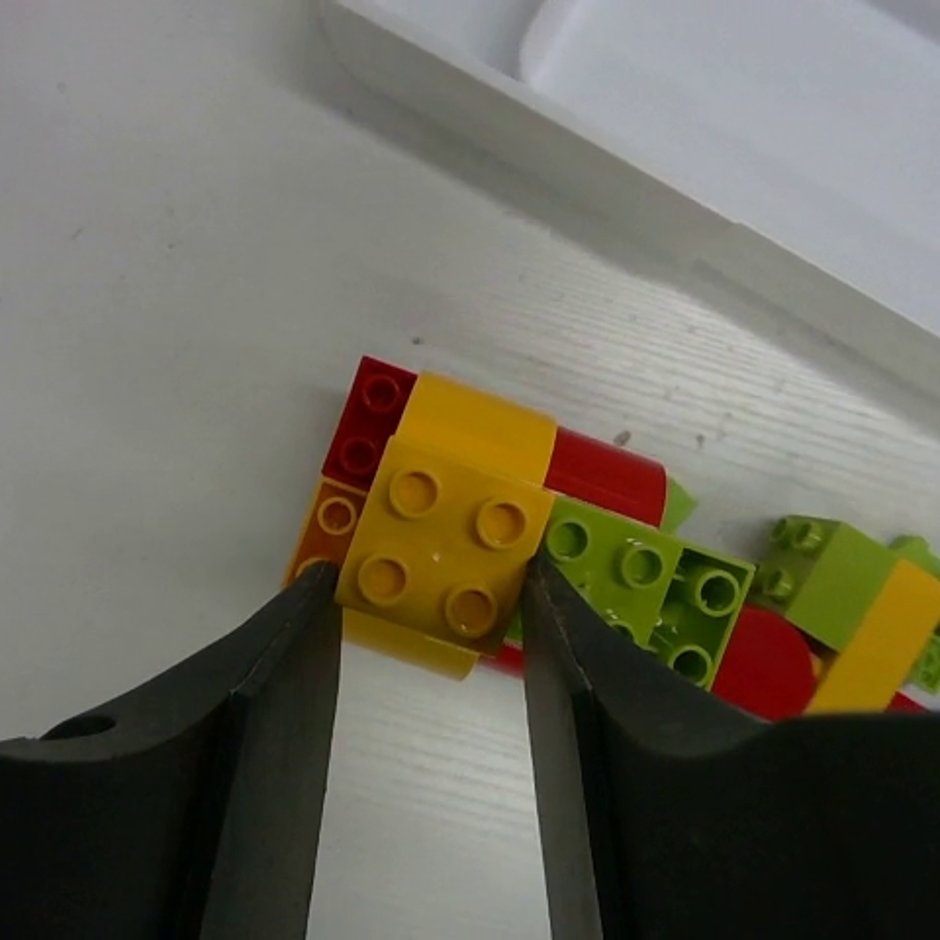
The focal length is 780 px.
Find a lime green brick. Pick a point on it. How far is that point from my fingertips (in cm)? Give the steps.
Where the fingertips would meet: pixel (432, 575), depth ≈ 14.9 cm
Lime green brick: pixel (823, 572), depth ≈ 21.2 cm
Forward = object depth - fingertip depth = 21.2 - 14.9 = 6.3 cm
Right of the fingertips ≈ 10.5 cm
Down from the fingertips ≈ 0.8 cm
Total distance = √(forward² + right² + down²) = √(6.3² + 10.5² + 0.8²) = 12.3 cm
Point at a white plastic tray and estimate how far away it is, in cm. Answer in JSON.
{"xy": [868, 181], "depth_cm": 23.8}
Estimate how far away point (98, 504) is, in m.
0.239
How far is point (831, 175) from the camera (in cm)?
23.8
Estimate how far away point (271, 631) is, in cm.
10.5
